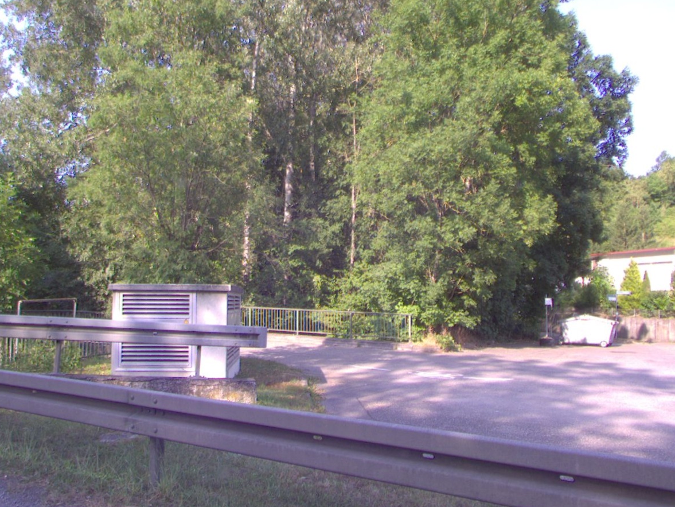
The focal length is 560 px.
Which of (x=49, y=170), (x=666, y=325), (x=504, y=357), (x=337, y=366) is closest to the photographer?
(x=337, y=366)

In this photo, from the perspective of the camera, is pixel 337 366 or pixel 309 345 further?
pixel 309 345

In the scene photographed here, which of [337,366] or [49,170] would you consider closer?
[337,366]

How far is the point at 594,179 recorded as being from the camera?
27.4m

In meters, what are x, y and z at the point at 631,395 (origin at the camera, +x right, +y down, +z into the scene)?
(6.12, 2.85, 12.05)

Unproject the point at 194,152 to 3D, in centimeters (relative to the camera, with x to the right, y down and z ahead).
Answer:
(-305, -206, 1190)

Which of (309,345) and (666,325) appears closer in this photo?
(309,345)

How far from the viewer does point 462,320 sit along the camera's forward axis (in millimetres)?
20076

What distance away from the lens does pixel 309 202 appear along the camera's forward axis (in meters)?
31.4

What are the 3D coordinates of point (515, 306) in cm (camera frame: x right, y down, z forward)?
(848, 245, 2740)

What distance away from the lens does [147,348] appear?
968cm

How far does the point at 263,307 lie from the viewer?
1042 inches

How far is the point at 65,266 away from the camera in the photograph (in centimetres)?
3011

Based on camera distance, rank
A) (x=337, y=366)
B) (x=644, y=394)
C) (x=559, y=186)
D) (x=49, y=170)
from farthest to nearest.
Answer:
(x=49, y=170), (x=559, y=186), (x=337, y=366), (x=644, y=394)

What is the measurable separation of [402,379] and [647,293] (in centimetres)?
3915

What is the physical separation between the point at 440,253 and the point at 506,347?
19.5 feet

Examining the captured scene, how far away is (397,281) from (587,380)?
28.3 feet

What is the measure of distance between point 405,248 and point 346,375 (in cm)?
1180

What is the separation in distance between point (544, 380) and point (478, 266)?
832 centimetres

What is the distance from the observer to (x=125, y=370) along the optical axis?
31.5 feet

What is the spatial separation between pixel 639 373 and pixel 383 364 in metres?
6.87

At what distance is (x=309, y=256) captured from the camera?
3165 centimetres

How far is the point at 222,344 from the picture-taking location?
826cm
